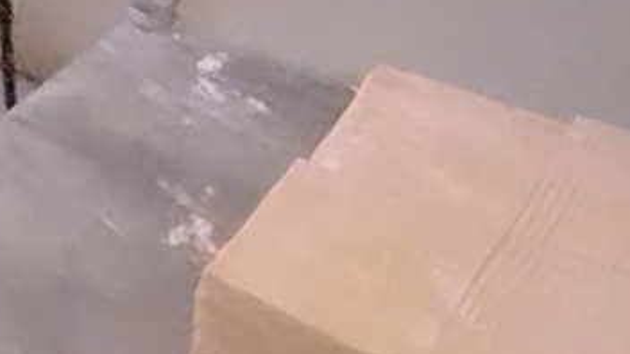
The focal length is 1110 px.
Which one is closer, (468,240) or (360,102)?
(468,240)

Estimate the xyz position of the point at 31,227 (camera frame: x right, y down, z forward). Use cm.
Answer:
(-11.4, 2.1, 44.0)

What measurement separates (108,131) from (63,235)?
68 mm

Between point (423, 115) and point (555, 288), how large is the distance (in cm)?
9.7

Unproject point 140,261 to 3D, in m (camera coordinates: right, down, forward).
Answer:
(-0.070, 0.034, 0.440)

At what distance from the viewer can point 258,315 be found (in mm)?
363

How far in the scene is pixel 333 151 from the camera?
0.42 metres

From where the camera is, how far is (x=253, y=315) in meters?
0.36

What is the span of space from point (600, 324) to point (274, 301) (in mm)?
103

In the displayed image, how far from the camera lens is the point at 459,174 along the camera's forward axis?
422 mm

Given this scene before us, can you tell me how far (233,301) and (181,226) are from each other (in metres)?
0.10

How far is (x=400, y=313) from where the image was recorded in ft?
1.19

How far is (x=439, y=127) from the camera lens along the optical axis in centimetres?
44.3

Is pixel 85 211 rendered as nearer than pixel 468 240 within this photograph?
No

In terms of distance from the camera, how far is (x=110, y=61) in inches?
20.72

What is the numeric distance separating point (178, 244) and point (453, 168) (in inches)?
4.50

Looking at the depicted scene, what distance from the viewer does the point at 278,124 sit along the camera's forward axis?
0.51 m

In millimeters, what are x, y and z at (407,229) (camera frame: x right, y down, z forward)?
(32, 18, 395)

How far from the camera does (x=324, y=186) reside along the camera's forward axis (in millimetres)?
405

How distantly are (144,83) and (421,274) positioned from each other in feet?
0.66
